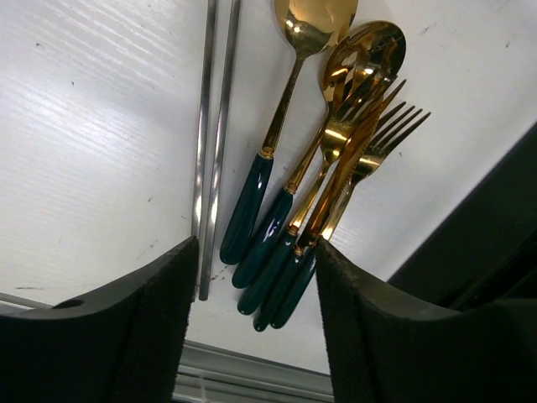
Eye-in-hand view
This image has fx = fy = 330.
finger-to-fork seen at (278, 306) gap: 11.9 cm
finger-to-spoon seen at (314, 25) gap: 10.5 cm
